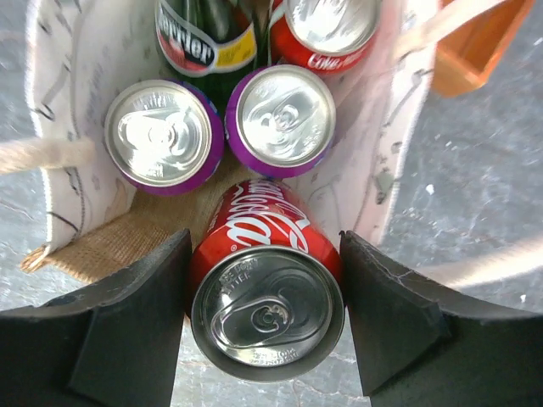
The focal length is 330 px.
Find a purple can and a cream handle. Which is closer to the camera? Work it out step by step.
Purple can: pixel (165, 131), depth ~ 17.0 cm
Cream handle: pixel (30, 153), depth ~ 12.7 cm
Compare the depths: 12.7 < 17.0
Closer: cream handle
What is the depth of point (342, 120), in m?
0.233
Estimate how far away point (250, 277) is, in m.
0.113
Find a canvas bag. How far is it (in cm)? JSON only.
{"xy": [93, 48], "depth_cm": 16.1}
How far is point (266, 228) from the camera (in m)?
0.119
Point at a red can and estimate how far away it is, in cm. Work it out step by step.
Pixel: (321, 36)
Opposite edges: (270, 37), (374, 37)
Span in pixels = 374 - 270 = 104 px
Physical span ~ 5.7 cm
Depth = focal length * physical span / span in pixels = 330 * 5.7 / 104 = 18.1 cm
